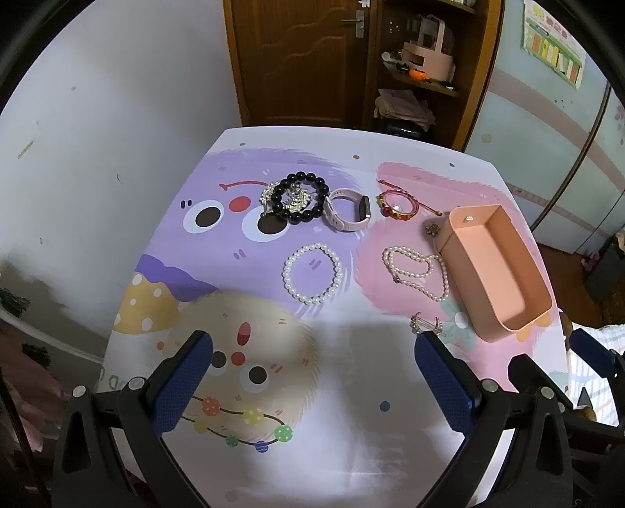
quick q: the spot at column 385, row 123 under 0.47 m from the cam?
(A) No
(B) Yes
(A)
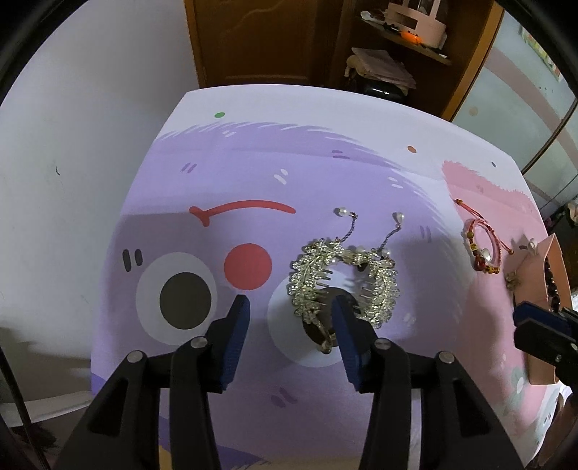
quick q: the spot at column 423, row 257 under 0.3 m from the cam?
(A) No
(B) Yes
(B)
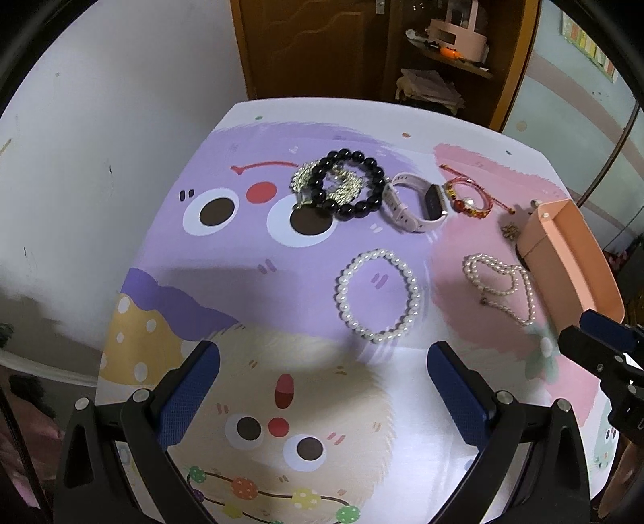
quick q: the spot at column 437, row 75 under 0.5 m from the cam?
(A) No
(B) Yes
(A)
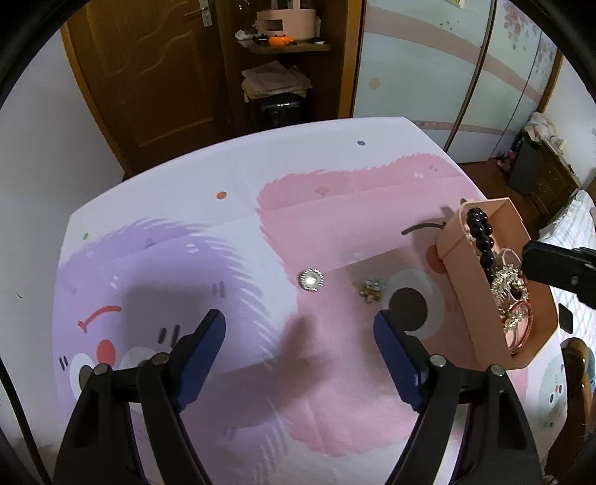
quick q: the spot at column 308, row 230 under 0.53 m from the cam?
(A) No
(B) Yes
(B)
